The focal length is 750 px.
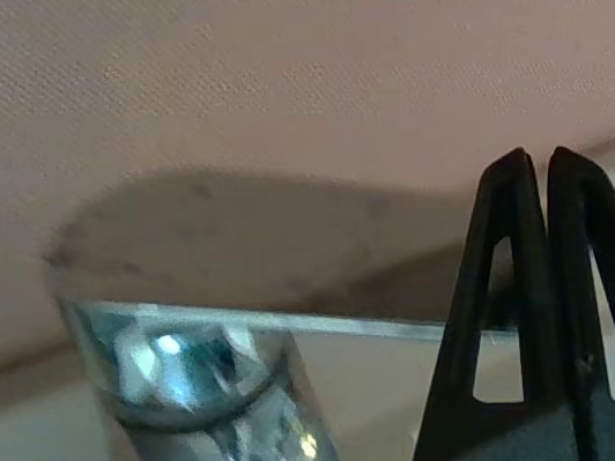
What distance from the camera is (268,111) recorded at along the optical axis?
21.4cm

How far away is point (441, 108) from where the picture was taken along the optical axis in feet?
0.768

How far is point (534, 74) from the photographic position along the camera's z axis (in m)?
0.238

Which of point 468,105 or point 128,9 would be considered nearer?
point 128,9

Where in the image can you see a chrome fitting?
(195, 407)

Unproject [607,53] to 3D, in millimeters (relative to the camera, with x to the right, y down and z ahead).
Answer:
(104, -62, 244)

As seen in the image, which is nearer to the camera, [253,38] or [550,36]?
[253,38]

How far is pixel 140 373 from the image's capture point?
163mm

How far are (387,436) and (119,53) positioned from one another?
18.3cm

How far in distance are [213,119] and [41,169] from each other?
0.142ft

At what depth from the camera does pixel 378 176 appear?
9.50 inches

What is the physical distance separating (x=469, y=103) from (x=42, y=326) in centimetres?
14.3

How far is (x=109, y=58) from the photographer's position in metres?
0.192

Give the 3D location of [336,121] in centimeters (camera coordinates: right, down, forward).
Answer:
(0.9, -3.2, 22.4)

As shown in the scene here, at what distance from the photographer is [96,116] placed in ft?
0.654

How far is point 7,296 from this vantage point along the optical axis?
22.2cm
